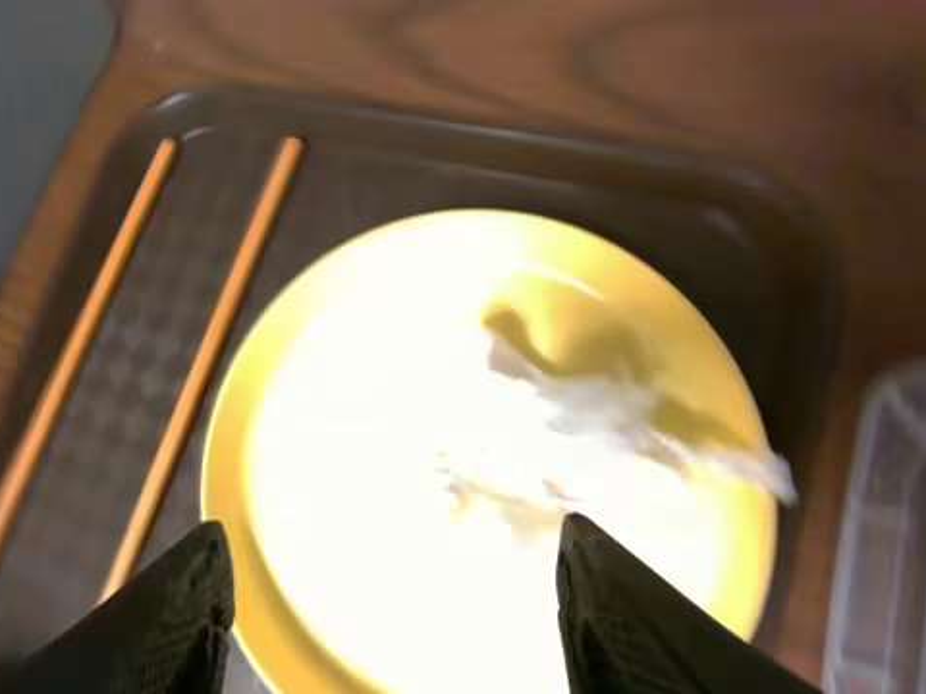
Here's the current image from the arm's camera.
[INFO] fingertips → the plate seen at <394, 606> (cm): 13.4
